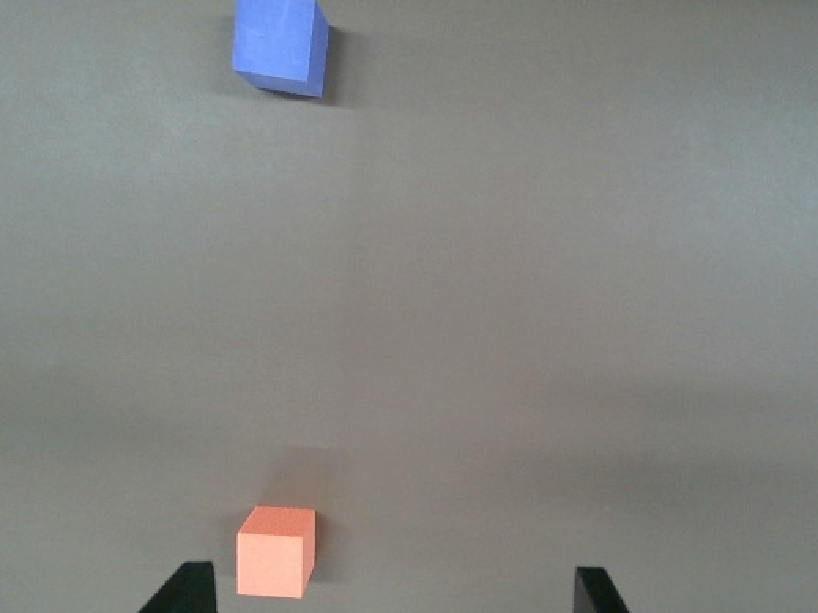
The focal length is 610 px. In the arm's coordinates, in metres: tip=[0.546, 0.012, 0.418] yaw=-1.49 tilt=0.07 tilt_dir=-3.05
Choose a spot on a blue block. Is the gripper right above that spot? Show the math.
Blue block: pixel (281, 29)
Where the gripper would land: (424, 336)
Error right in the image ≈ -0.105 m
Error up in the image ≈ 0.251 m
Image right, in the arm's axes = (cos(yaw), sin(yaw)) = (cos(-1.49), sin(-1.49)) = (0.081, -0.997)
Image up, in the arm's axes = (-sin(yaw), cos(yaw)) = (0.997, 0.081)
Move = error right · image right + error up · image up = -0.105 · (0.081, -0.997) + 0.251 · (0.997, 0.081) = (0.242, 0.125) m
Target = tip + move = (0.546, 0.012) + (0.242, 0.125) = (0.788, 0.137) m
Length of the move = √(0.242² + 0.125²) = 0.272 m
Lined up (within 0.02 m)? 0.272 ≥ 0.02, so no
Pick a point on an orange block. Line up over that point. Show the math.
Orange block: pixel (276, 534)
Where the gripper would land: (424, 336)
Error right in the image ≈ -0.138 m
Error up in the image ≈ -0.174 m
Image right, in the arm's axes = (cos(yaw), sin(yaw)) = (cos(-1.49), sin(-1.49)) = (0.081, -0.997)
Image up, in the arm's axes = (-sin(yaw), cos(yaw)) = (0.997, 0.081)
Move = error right · image right + error up · image up = -0.138 · (0.081, -0.997) + (-0.174) · (0.997, 0.081) = (-0.185, 0.123) m
Target = tip + move = (0.546, 0.012) + (-0.185, 0.123) = (0.361, 0.135) m
Length of the move = √((-0.185)² + 0.123²) = 0.222 m
Lined up already (within 0.02 m)? 0.222 ≥ 0.02, so no
